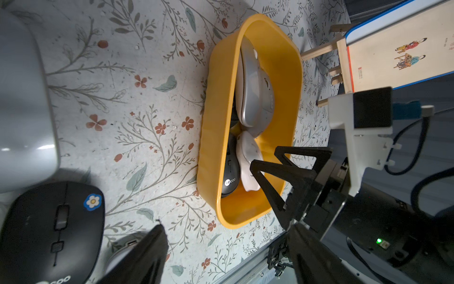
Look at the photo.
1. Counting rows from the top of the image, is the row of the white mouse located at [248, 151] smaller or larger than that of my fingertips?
Smaller.
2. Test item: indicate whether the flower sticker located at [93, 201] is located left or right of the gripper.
Left.
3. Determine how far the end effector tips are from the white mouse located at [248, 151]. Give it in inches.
5.8 in.
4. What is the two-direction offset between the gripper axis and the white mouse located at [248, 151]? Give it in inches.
Right: 1.3 in and down: 1.1 in.
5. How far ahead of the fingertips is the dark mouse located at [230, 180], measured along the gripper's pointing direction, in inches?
4.5 in.
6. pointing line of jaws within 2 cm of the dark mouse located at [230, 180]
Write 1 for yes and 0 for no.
0
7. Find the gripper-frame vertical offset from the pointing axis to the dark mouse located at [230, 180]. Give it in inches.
Down: 2.3 in.
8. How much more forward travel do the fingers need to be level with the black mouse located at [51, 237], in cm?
1.2 cm.
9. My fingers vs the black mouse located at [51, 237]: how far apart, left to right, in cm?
Left: 12.8 cm.
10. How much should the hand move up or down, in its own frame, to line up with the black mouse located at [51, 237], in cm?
Down: 2.2 cm.
